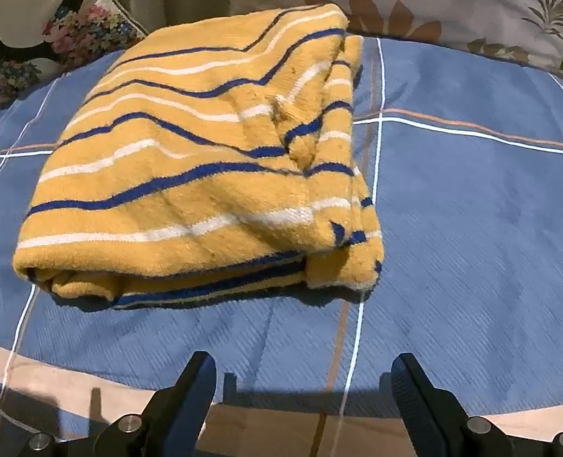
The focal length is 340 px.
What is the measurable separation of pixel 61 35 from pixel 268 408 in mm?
458

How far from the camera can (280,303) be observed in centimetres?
16.0

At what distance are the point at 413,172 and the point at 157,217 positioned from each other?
0.494ft

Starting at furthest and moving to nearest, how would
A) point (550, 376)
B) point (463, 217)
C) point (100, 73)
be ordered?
1. point (100, 73)
2. point (463, 217)
3. point (550, 376)

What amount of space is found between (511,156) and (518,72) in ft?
0.535

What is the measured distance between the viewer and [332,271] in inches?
5.49

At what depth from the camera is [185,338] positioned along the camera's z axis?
0.511 feet

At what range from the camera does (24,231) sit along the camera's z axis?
14.2 cm

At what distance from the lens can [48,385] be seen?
146mm

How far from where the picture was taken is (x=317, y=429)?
12.6 cm

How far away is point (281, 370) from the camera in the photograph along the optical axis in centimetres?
14.3

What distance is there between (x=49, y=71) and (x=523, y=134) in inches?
21.77

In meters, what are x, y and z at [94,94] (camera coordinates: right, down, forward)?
(-0.125, -0.092, 0.185)

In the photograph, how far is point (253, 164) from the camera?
0.121m

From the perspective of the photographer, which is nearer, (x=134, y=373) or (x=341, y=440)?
(x=341, y=440)

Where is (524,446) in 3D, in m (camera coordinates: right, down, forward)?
(0.063, 0.055, 0.055)

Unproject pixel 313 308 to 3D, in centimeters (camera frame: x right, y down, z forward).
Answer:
(1.5, 3.9, 15.7)

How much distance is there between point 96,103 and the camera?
17.4cm

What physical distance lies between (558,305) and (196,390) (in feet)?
0.625

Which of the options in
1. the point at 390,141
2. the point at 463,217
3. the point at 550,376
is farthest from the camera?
the point at 390,141

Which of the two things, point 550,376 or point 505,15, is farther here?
point 505,15

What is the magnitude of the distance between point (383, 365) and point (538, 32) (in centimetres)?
39.6
